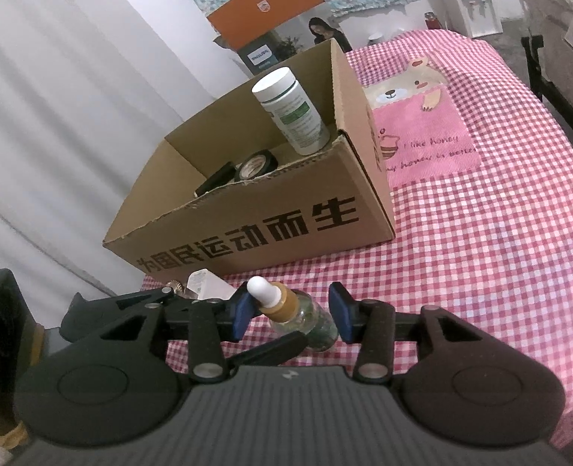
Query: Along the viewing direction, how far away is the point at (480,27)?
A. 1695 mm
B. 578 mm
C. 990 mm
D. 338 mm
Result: C.
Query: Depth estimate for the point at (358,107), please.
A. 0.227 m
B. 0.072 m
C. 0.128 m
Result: A.
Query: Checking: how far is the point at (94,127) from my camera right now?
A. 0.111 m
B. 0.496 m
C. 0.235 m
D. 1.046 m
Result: D.
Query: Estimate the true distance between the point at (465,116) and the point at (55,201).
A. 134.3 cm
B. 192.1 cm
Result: A.
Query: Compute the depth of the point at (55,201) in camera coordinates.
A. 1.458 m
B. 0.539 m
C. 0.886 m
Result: C.
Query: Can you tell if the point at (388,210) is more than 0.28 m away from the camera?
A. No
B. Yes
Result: A.
